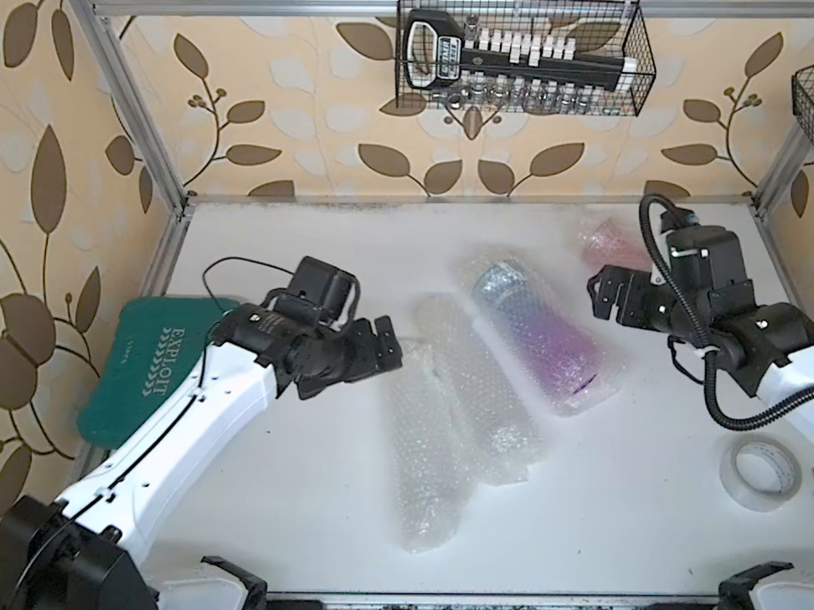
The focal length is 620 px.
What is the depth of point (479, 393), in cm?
87.5
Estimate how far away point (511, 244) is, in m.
1.10
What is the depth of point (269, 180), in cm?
123.6
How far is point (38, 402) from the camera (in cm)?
85.2
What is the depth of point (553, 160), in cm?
119.2
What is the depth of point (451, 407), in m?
0.88
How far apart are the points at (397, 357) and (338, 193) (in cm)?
61.7
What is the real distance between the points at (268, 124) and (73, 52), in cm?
31.7
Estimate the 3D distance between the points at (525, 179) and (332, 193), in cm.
39.3
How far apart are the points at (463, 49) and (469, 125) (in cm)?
28.8
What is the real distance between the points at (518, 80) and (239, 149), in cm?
57.2
